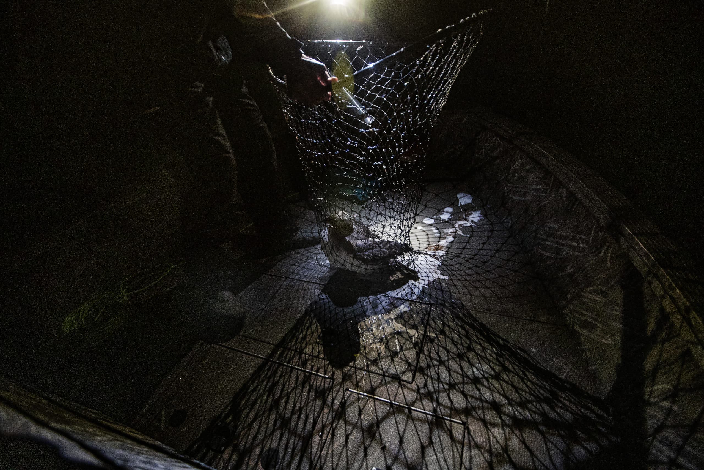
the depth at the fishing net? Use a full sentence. Judging by eye, the fishing net is 118.2 cm from the camera.
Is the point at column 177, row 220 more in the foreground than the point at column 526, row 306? no
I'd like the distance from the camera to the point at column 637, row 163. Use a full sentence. The photo places the point at column 637, row 163 at a depth of 87.5 cm.
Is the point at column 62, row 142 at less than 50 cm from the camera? no
